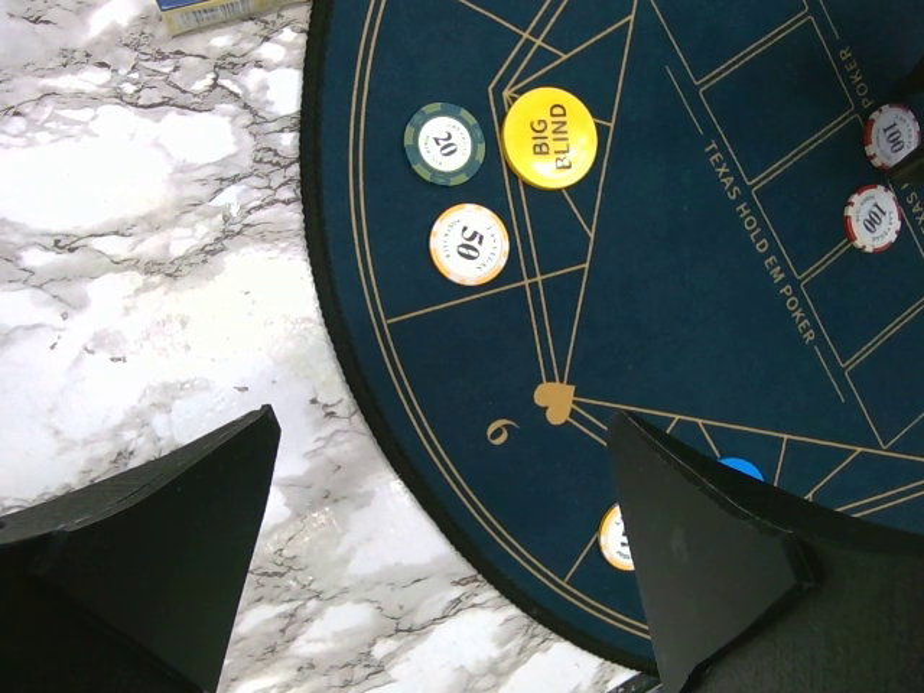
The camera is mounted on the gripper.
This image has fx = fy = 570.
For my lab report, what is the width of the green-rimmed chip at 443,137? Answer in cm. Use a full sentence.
The green-rimmed chip at 443,137 is approximately 4.0 cm in width.
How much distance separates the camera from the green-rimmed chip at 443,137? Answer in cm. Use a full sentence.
In camera coordinates, the green-rimmed chip at 443,137 has a depth of 27.5 cm.
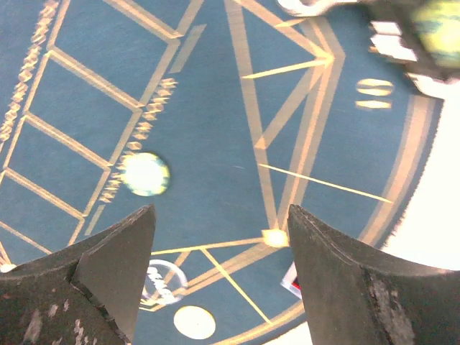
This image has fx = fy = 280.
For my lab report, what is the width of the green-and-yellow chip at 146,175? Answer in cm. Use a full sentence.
The green-and-yellow chip at 146,175 is approximately 4.3 cm in width.
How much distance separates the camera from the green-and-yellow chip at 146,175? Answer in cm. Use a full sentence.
In camera coordinates, the green-and-yellow chip at 146,175 has a depth of 25.3 cm.
